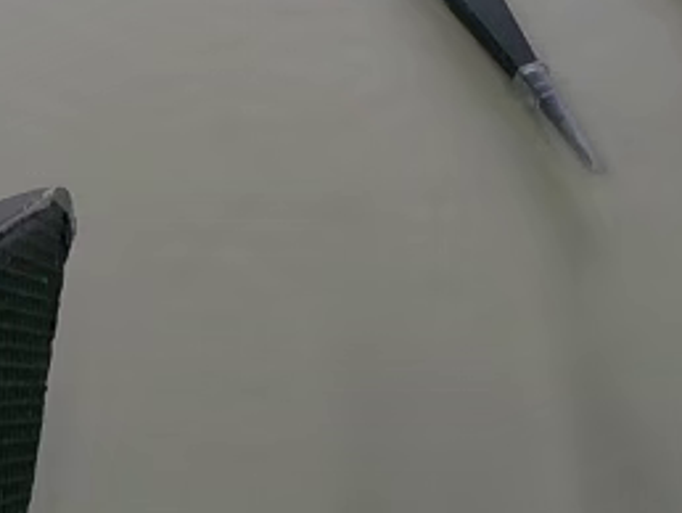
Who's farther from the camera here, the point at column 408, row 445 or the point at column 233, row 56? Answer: the point at column 233, row 56
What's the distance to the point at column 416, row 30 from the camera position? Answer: 7.2 inches
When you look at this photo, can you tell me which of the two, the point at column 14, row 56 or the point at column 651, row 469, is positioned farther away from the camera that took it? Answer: the point at column 14, row 56
